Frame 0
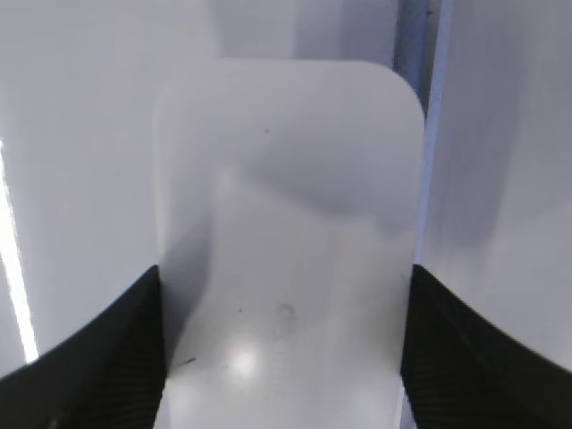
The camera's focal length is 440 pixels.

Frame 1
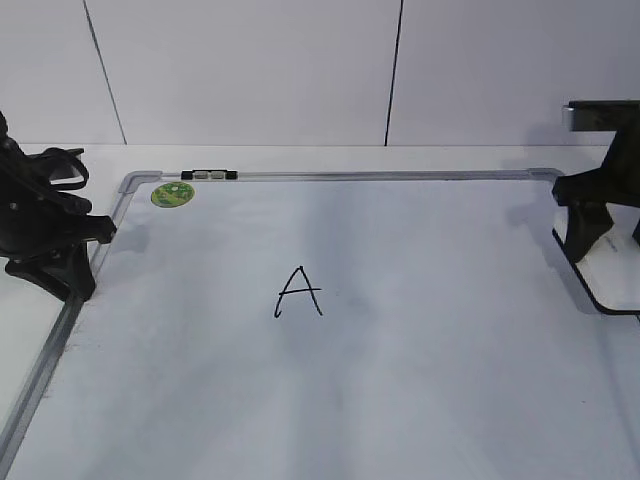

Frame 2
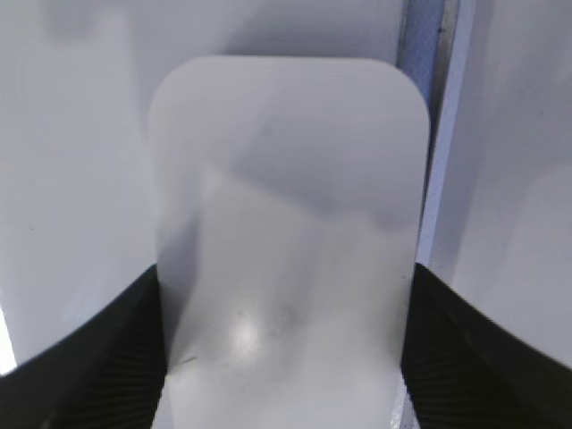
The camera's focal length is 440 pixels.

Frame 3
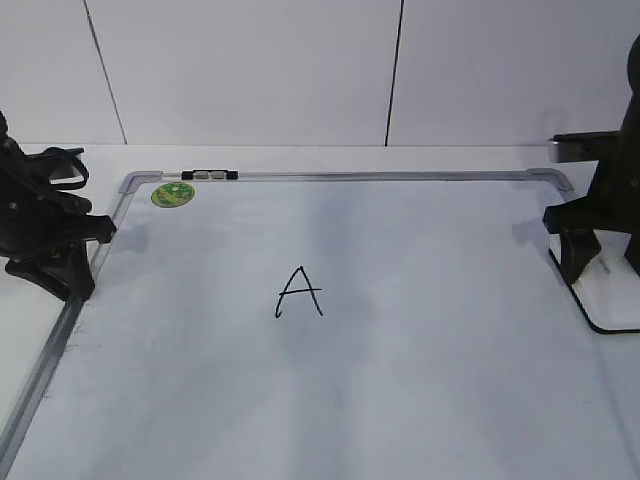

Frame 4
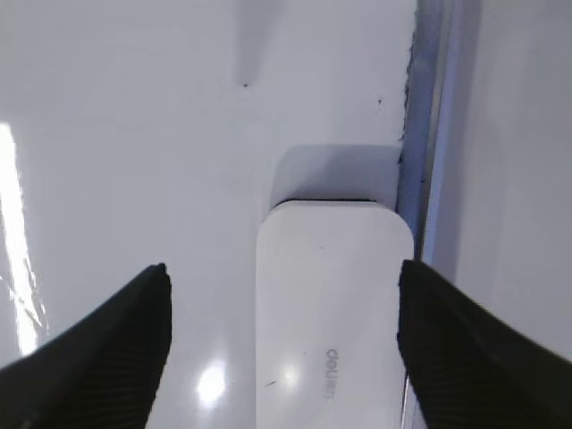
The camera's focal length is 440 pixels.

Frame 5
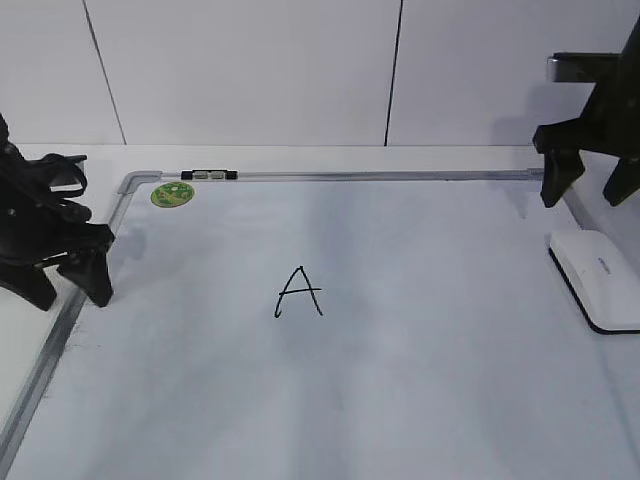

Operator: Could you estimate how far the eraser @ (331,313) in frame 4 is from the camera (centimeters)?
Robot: 17.3 centimetres
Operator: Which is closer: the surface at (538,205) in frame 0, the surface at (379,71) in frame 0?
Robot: the surface at (379,71) in frame 0
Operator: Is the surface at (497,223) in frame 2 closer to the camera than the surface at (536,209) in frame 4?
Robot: yes
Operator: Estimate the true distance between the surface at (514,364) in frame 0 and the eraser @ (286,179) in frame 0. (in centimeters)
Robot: 5.7 centimetres
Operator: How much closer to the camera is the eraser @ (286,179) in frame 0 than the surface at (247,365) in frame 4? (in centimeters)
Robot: 11.1 centimetres
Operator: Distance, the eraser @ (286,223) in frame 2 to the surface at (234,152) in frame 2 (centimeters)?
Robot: 2.1 centimetres
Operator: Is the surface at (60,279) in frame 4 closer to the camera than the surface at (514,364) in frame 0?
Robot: no
